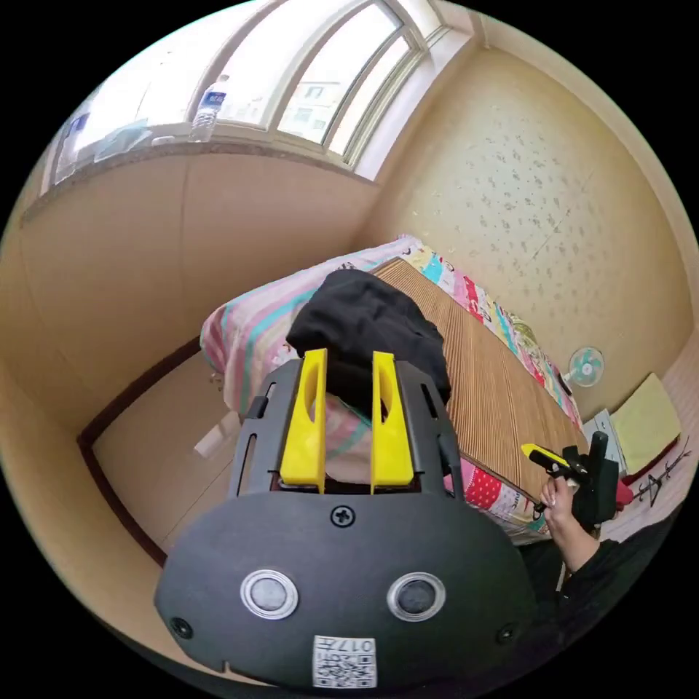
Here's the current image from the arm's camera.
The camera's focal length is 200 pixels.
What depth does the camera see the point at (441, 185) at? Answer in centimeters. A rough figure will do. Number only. 147
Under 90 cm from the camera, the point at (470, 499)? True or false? true
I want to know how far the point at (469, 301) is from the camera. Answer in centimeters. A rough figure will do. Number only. 140
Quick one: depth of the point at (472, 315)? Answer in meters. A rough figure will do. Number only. 1.22
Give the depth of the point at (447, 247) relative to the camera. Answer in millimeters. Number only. 1817
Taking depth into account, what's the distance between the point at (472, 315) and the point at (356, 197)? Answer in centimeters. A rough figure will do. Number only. 135
